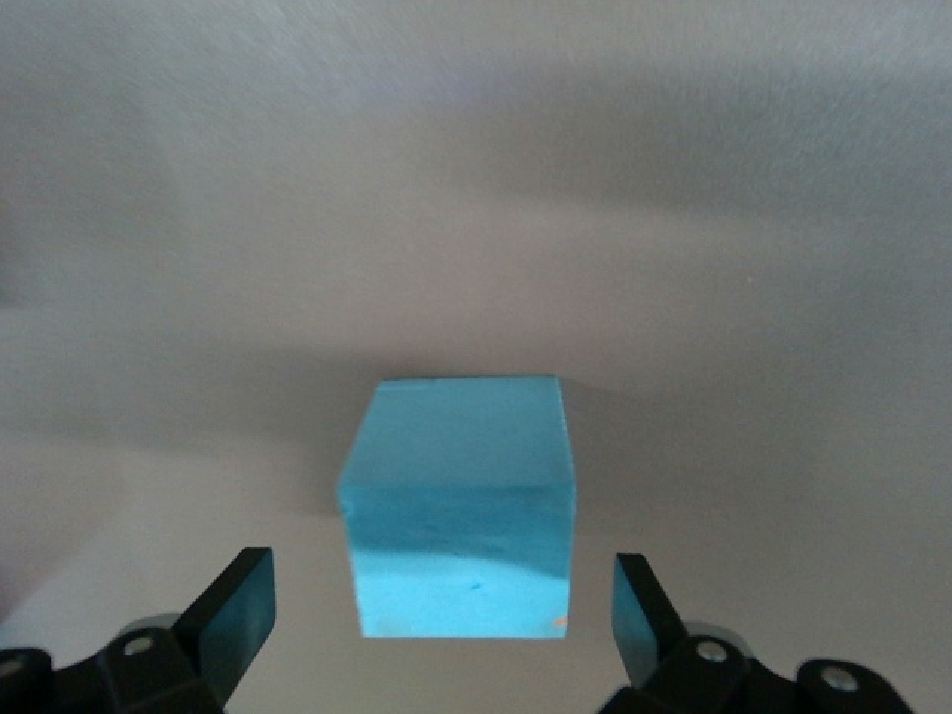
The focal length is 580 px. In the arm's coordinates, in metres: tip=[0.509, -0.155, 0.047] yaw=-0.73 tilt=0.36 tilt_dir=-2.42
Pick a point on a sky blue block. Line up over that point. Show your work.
Sky blue block: at (458, 509)
Going straight down, the gripper lands at: (444, 581)
Offset right in the image ~ 0.004 m
Offset up in the image ~ 0.027 m
Image right, in the arm's axes = (cos(yaw), sin(yaw)) = (cos(-0.73), sin(-0.73)) = (0.745, -0.667)
Image up, in the arm's axes = (-sin(yaw), cos(yaw)) = (0.667, 0.745)
Move = offset right * image right + offset up * image up = 0.004 * (0.745, -0.667) + 0.027 * (0.667, 0.745) = (0.021, 0.017) m
Goal = tip + move = (0.509, -0.155) + (0.021, 0.017) = (0.530, -0.138) m
Distance to move = sqrt(0.021**2 + 0.017**2) = 0.027 m
Lined up before moving (within 0.02 m)? 0.027 >= 0.02, so no
